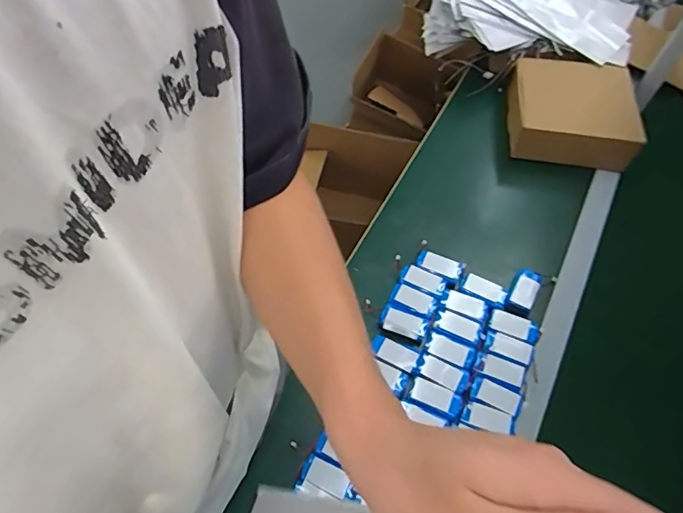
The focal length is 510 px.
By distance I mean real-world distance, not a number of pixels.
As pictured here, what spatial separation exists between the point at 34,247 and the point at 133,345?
7.9 centimetres

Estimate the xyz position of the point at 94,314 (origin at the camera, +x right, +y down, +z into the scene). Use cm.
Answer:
(-11.5, 2.7, 23.5)

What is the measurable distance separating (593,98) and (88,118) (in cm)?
90.4

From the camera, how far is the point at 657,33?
3.639ft

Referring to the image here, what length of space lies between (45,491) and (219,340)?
15.5 cm

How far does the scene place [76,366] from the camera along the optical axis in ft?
0.78

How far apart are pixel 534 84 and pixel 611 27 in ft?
0.66

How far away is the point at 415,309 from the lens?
29.34 inches

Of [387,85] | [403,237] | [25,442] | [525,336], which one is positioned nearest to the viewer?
[25,442]

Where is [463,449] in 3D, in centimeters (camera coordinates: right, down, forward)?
(5.1, 8.2, 22.1)

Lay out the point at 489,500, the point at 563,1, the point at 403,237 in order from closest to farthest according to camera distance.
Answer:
the point at 489,500, the point at 403,237, the point at 563,1

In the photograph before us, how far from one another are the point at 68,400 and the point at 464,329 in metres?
0.57

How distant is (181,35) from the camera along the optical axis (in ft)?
0.80

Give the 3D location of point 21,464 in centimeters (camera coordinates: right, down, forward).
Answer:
(-15.0, 9.7, 23.4)

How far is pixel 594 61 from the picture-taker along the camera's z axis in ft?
3.16

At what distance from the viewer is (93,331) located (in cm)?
23.8

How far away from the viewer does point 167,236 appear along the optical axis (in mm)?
284

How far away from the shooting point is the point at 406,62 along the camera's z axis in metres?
1.58

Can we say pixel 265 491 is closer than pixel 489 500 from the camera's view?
No

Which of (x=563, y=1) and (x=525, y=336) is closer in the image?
(x=525, y=336)

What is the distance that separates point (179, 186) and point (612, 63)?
94.8cm

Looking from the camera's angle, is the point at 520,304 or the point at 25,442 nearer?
the point at 25,442

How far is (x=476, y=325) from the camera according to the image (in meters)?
0.73
